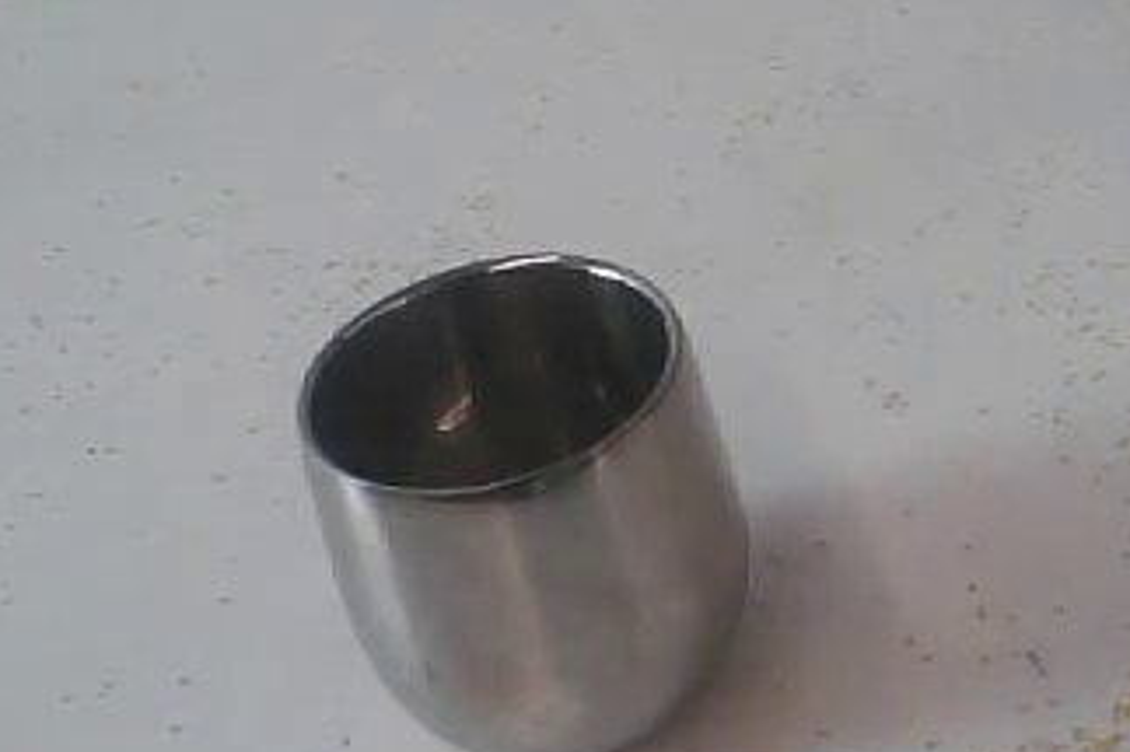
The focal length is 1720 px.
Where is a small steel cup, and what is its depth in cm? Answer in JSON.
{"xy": [533, 522], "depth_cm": 27.1}
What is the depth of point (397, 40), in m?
0.578
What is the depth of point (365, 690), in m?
0.342
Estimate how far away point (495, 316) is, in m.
0.316
